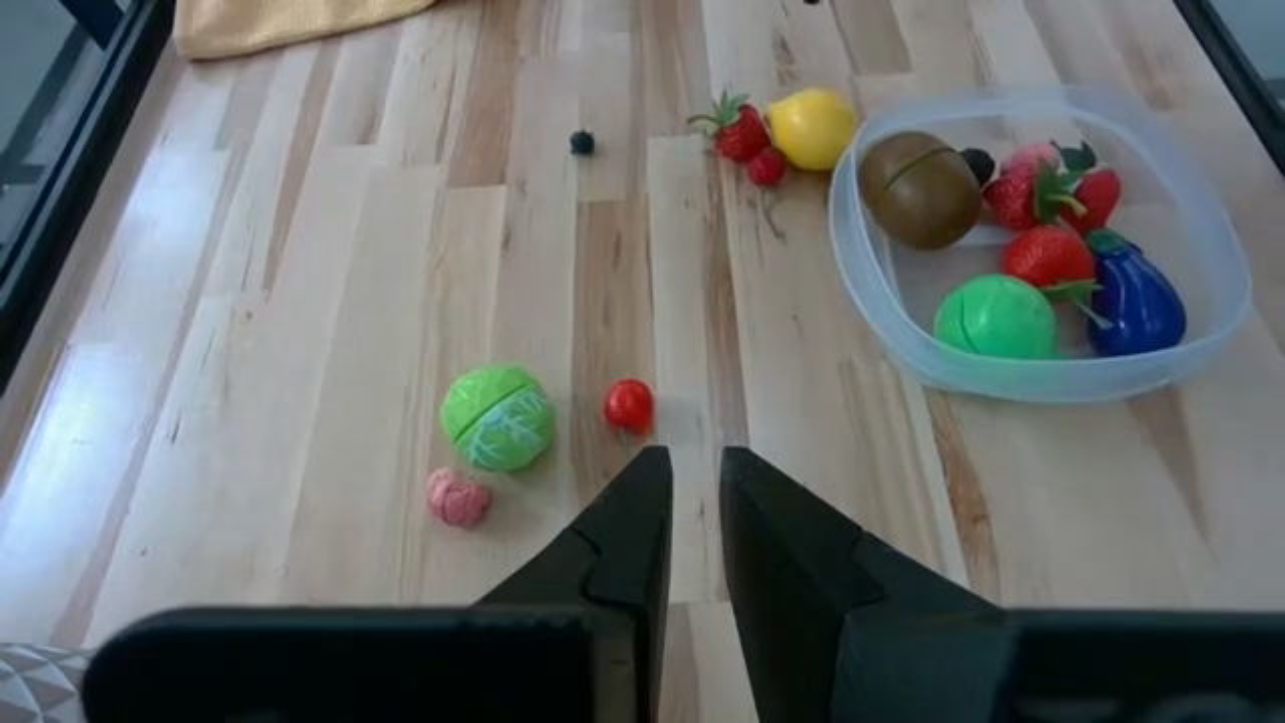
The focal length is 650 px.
Q: Tell me how wide the small red tomato seen at (629, 404) is.
[A] 0.9 in
[B] 1.8 in
A: [A] 0.9 in
Q: How much distance separates the camera from the single dark berry seen at (581, 143)?
[A] 15.4 in
[B] 30.0 in
[C] 58.2 in
A: [A] 15.4 in
Q: Tell me the distance between the camera and the pink berry seen at (458, 499).
[A] 11.3 in
[B] 19.9 in
A: [A] 11.3 in
